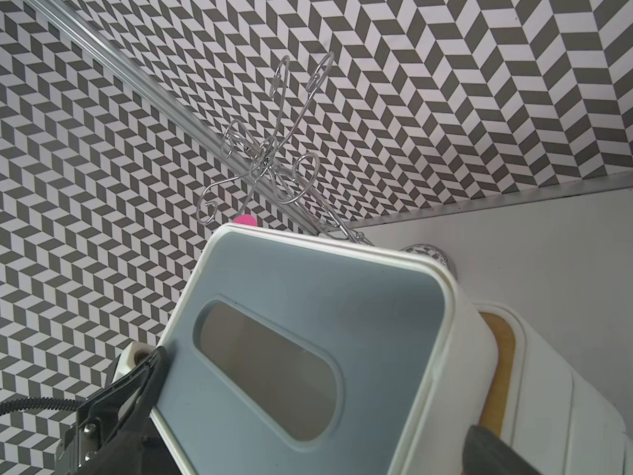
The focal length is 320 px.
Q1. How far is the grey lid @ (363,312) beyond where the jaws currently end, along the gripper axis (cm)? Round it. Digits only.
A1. 5

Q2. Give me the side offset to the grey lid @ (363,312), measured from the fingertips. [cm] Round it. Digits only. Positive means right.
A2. +3

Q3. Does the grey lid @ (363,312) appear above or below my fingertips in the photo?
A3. above

